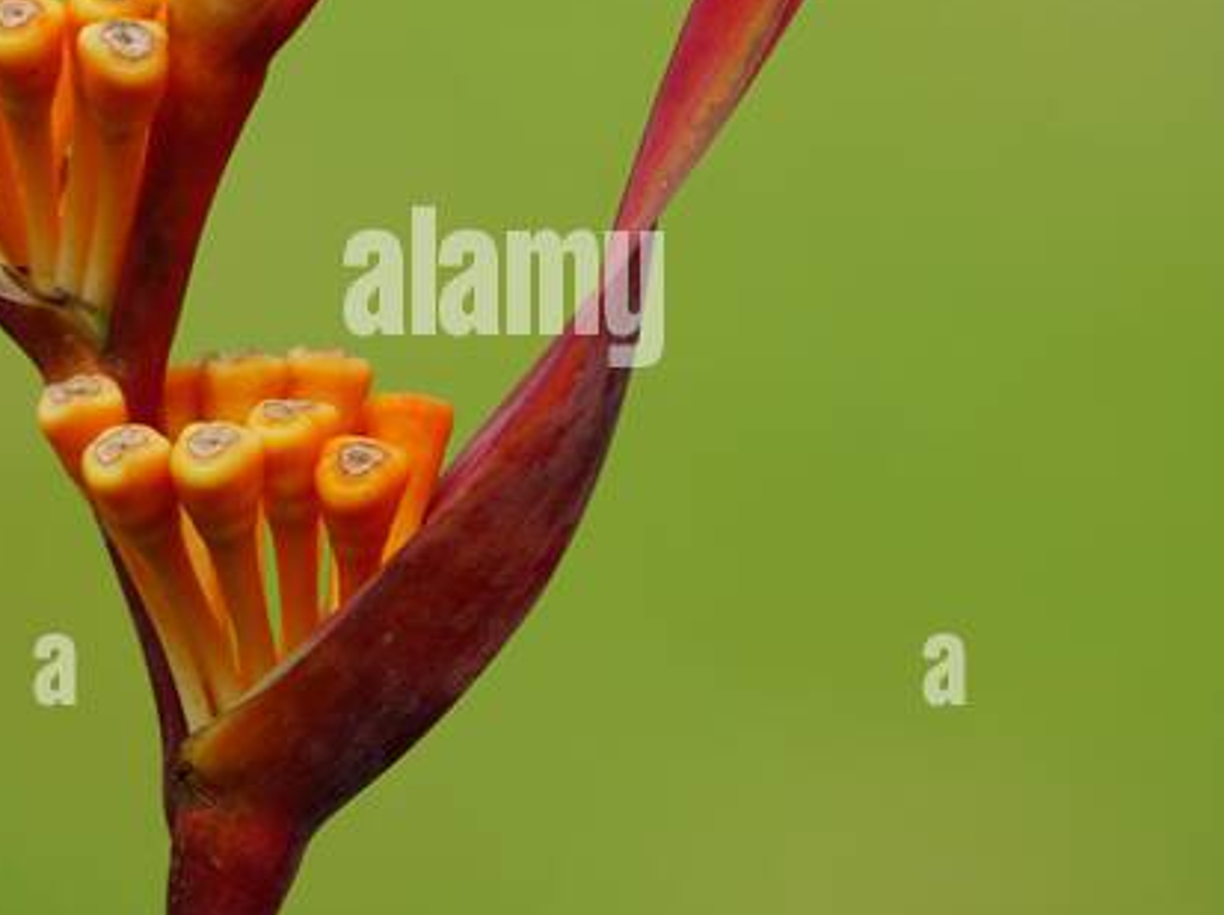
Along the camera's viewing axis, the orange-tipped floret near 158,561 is 53.2 cm out.
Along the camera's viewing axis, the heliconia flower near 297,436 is 52.7 cm out.
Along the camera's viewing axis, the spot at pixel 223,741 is 52.9 cm out.
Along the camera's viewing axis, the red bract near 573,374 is 52.1 cm out.
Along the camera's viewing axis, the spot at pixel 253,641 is 53.7 cm out.
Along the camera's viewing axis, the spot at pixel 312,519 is 53.2 cm out.
